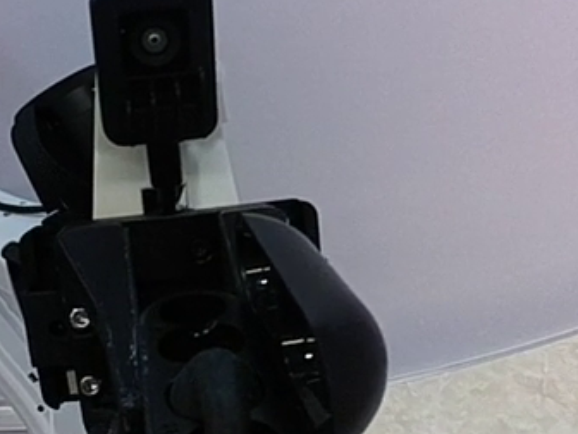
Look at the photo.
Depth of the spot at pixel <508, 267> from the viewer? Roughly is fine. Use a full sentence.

In this image, the depth of the spot at pixel <508, 267> is roughly 0.69 m.

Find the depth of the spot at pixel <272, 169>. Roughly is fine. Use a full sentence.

Relative to the camera, the spot at pixel <272, 169> sits at a depth of 0.60 m.

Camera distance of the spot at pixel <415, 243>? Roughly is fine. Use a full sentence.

The scene depth at the spot at pixel <415, 243> is 0.66 m.

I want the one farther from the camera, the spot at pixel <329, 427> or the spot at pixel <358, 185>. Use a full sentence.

Of the spot at pixel <329, 427> and the spot at pixel <358, 185>, the one sitting further away is the spot at pixel <358, 185>.

